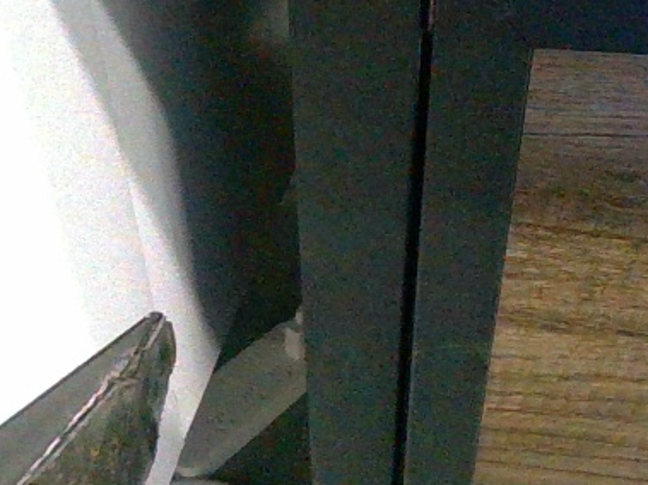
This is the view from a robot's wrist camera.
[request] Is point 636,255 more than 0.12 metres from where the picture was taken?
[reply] yes
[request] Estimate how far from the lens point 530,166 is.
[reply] 19.4 centimetres
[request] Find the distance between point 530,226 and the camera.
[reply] 20.5 centimetres
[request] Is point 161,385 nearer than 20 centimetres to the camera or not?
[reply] yes
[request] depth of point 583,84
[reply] 17.9 centimetres
